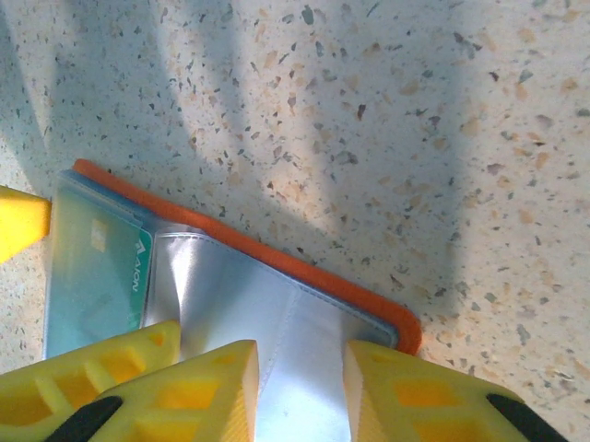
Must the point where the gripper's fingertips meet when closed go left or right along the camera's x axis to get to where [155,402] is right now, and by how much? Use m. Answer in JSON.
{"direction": "left", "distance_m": 0.027}

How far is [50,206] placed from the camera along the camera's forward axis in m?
0.159

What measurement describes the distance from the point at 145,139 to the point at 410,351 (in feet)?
0.364

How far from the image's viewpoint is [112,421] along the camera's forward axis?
58mm

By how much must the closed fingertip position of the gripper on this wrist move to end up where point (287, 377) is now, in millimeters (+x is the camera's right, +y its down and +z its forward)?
(-4, 11, 13)

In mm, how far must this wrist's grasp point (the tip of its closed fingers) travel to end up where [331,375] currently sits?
13

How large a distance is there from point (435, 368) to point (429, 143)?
1.94 inches

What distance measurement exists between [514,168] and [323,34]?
5.6 centimetres

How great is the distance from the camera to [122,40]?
0.423 ft

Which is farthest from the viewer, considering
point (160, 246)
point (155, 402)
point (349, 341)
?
point (160, 246)

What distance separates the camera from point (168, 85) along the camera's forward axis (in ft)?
0.395

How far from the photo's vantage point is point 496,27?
7.3 cm

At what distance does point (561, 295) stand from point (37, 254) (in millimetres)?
210

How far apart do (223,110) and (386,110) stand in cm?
5.1

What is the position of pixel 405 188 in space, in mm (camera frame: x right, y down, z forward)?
(26, -9, 86)

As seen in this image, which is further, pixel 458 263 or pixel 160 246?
pixel 160 246

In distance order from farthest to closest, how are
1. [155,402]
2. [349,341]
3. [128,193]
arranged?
1. [128,193]
2. [349,341]
3. [155,402]

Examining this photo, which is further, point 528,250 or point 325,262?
point 325,262

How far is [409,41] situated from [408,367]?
0.236ft

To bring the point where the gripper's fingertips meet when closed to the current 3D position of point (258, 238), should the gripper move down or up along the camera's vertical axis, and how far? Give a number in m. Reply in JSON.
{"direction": "up", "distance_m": 0.030}

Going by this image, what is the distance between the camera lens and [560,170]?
2.80 inches

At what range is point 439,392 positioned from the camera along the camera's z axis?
0.070m

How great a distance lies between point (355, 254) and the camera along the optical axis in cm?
9.5

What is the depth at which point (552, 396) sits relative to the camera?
7.6cm

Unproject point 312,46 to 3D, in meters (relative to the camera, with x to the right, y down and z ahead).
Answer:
(0.004, -0.047, 0.094)

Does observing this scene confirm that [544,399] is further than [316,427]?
No

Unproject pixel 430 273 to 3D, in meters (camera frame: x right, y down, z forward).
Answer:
(0.032, 0.012, 0.086)
